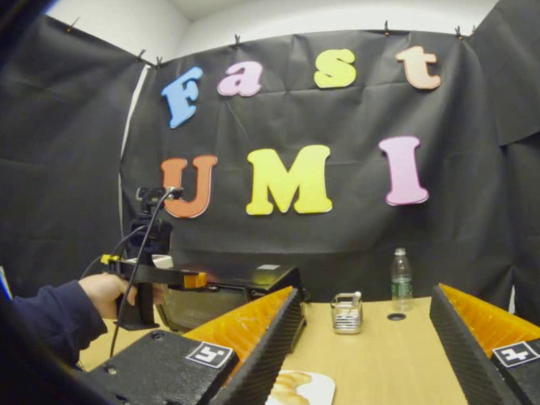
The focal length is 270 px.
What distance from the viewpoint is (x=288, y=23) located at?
4.221 feet

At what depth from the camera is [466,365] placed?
0.061m

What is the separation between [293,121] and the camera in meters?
1.070

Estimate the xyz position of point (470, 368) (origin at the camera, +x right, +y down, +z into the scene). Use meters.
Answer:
(0.066, 0.076, 0.057)

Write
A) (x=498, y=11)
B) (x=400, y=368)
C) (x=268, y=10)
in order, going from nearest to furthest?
(x=400, y=368) < (x=498, y=11) < (x=268, y=10)

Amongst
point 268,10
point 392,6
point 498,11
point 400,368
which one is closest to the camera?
point 400,368

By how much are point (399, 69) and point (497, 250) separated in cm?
99.0

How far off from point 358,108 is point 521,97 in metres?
0.679

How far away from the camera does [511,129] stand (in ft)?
2.019

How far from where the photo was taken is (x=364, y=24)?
1073 millimetres

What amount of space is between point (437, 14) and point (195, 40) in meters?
1.712

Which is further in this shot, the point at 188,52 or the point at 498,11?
the point at 188,52

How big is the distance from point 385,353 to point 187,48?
2.196 meters

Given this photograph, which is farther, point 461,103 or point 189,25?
point 189,25

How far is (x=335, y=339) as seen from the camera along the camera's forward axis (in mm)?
551

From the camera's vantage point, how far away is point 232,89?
1.197m

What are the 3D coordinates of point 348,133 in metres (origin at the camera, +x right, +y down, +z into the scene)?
(0.305, -0.318, 0.981)

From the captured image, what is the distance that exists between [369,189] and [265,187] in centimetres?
42.1

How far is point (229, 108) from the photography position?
1.193m

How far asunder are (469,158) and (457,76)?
0.462m

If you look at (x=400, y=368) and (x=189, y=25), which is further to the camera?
(x=189, y=25)

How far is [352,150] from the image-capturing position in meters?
0.965

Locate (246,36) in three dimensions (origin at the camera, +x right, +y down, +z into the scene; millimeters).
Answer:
(-261, -1158, 1352)
